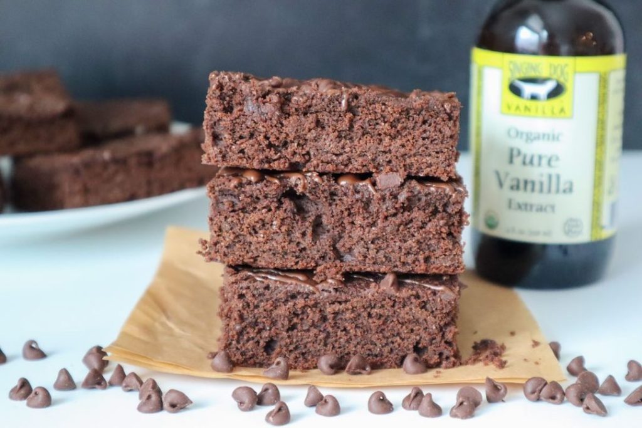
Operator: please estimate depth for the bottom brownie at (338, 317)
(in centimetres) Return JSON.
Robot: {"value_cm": 33.4}
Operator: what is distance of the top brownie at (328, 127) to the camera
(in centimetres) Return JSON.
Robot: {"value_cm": 32.5}
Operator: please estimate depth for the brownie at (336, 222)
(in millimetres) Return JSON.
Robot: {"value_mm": 331}
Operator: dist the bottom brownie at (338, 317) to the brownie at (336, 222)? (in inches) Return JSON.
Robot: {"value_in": 1.0}
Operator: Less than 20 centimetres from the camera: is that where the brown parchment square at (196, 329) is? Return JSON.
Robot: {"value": false}
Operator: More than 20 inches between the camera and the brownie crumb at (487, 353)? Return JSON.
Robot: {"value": false}
